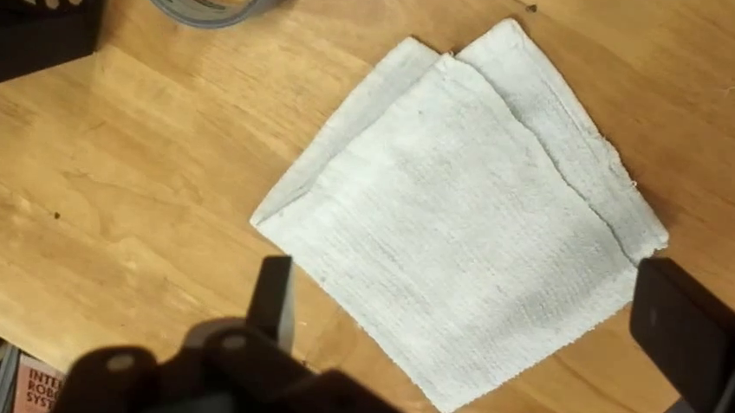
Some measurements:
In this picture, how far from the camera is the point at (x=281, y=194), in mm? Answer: The camera is 432 mm from the point at (x=281, y=194).
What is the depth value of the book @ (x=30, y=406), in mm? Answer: It's 1149 mm away.
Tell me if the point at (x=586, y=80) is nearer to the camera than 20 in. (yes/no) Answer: yes
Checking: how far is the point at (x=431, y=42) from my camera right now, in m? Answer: Approximately 0.381 m.
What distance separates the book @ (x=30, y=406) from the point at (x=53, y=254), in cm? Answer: Roughly 79.7 cm in a straight line.
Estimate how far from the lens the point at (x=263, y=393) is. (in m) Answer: 0.098 m.
